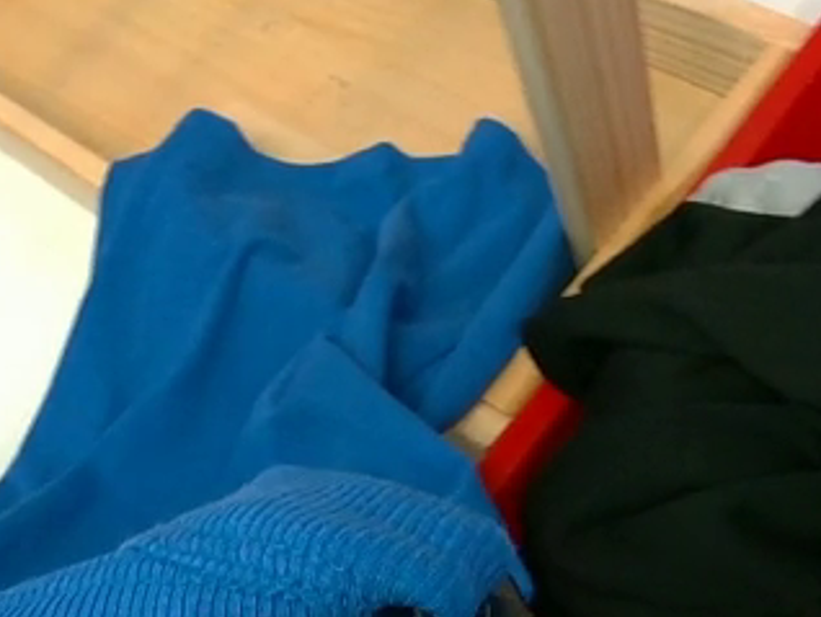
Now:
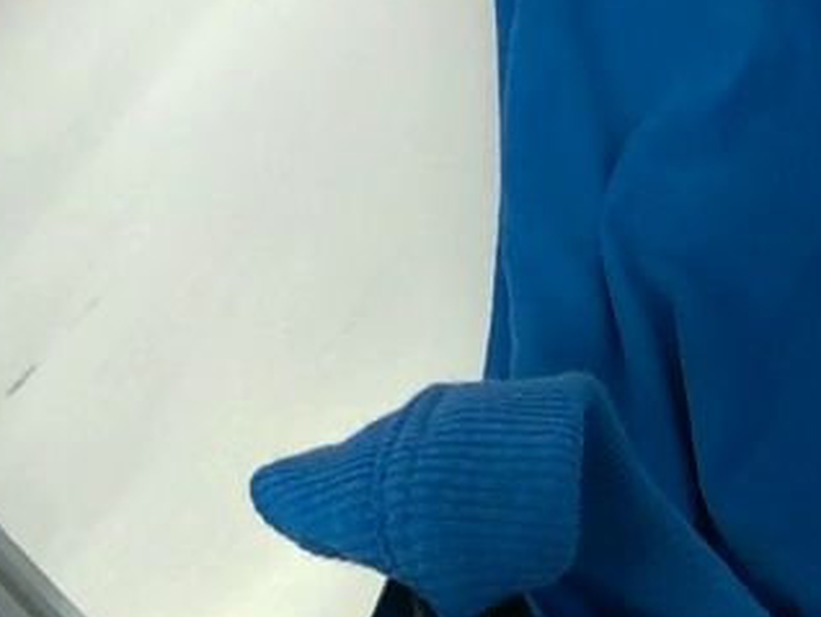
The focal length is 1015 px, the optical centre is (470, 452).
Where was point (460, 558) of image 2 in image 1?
moved
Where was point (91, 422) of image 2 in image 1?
out of view
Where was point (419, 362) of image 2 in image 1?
hidden
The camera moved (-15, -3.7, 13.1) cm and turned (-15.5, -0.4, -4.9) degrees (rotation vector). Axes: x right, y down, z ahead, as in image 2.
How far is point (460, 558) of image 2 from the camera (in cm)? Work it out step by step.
Match in image 1: it moved, so can't triangulate
Estimated depth ≈ 11.8 cm
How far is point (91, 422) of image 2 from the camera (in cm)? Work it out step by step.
Match in image 1: out of view, so can't triangulate
Estimated depth ≈ 34.5 cm
